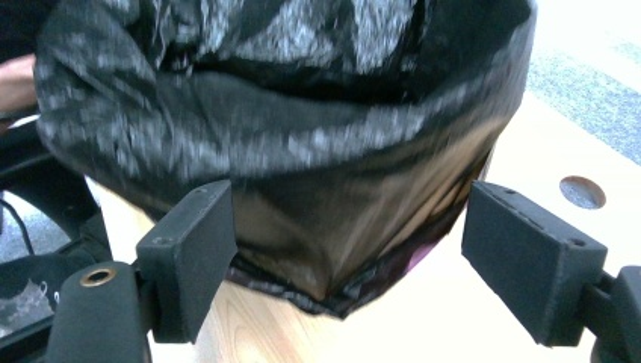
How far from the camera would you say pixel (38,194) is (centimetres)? 48.7 centimetres.
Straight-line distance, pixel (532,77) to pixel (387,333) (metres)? 1.499 metres.
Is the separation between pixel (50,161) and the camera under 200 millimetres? No.
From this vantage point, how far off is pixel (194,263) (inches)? 2.9 inches.
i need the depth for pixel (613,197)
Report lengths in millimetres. 384 millimetres.
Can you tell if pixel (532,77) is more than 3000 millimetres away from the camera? No.
